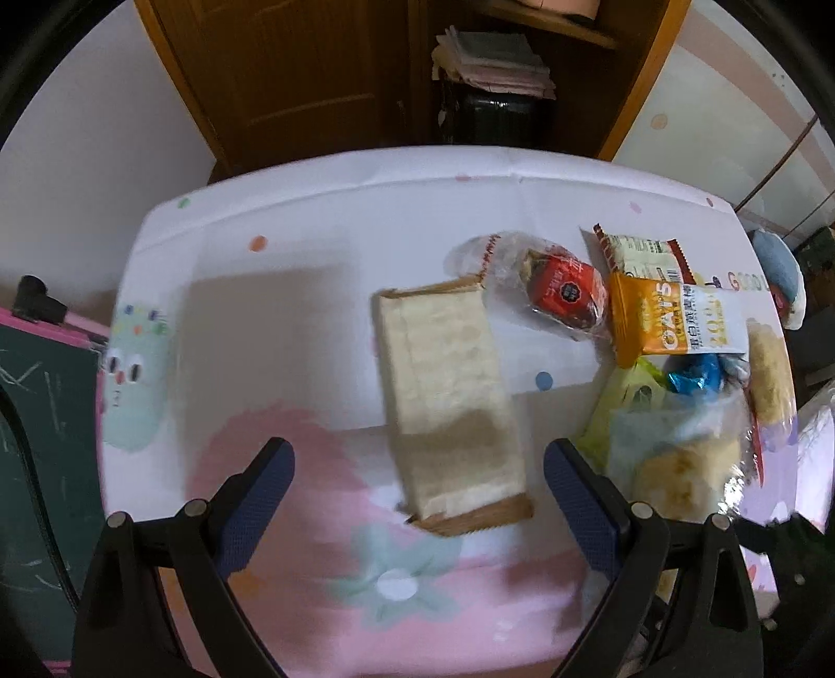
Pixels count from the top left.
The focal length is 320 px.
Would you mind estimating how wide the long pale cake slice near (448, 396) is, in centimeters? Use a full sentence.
The long pale cake slice near (448, 396) has a width of 6.2 cm.
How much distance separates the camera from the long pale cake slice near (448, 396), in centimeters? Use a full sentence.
The long pale cake slice near (448, 396) is at a depth of 15.8 cm.
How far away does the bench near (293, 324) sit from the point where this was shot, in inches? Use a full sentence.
The camera is separated from the bench near (293, 324) by 6.6 in.
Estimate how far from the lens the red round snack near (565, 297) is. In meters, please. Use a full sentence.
The red round snack near (565, 297) is at a depth of 0.156 m.
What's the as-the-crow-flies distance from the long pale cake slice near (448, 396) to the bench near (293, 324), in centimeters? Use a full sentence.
The estimated distance from the bench near (293, 324) to the long pale cake slice near (448, 396) is 9.3 cm.
